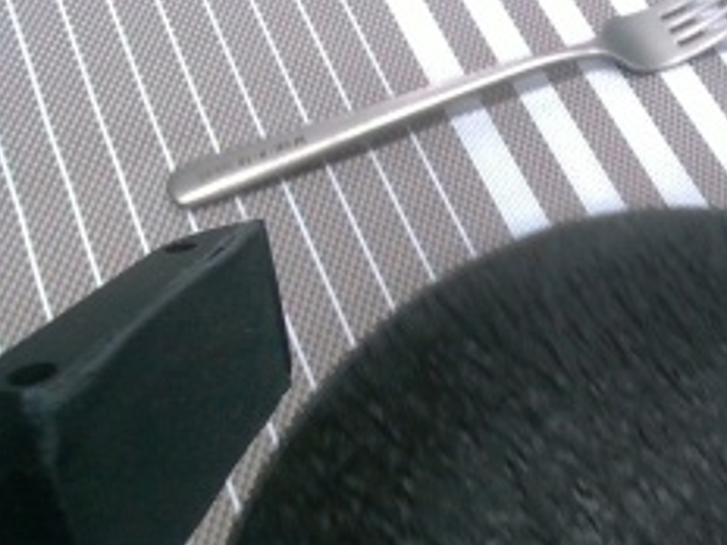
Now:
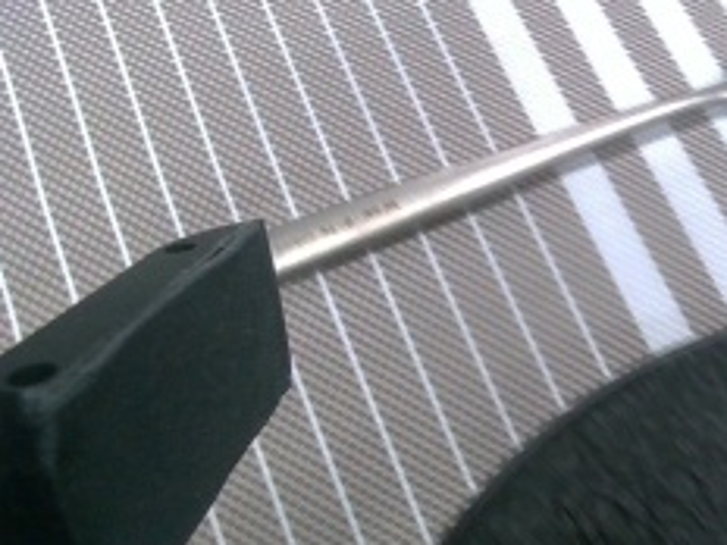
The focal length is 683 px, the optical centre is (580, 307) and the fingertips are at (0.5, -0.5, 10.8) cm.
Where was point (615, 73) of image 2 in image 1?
[500, 36]
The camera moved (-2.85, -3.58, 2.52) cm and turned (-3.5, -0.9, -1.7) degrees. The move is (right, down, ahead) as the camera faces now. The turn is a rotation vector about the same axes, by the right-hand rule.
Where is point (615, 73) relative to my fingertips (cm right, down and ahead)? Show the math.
Match in image 1: (500, 36)
Lens distortion: small
Without the rotation = (500, 36) rotated by (3.5, 0.9, 1.7) degrees = (518, -15)
Shift in x = 518 − 615 = -97 px
Pixels from centre = 518 − 580 = -62 px
Depth = (focal length × move right − pixels from centre × move ahead) ÷ shift = (683 × (-2.85) − (-62) × 2.52) ÷ (-97) = (-1946.55 − (-156.24)) ÷ (-97) = -1790.31 ÷ (-97) = 18.5 cm
Right of the camera = (x − centre x) × depth ÷ focal length = (615 − 580) × 18.5 ÷ 683 = 0.9 cm
Down from the camera = (y − centre y) × depth ÷ focal length = (73 − 307) × 18.5 ÷ 683 = -6.3 cm
From the fingertips = (right, down, depth) − fingertips = (0.9, -6.3, 18.5) − (0.5, -0.5, 10.8) = (0.4, -5.8, 7.7) cm
Would closing now pinch that exact spot? no
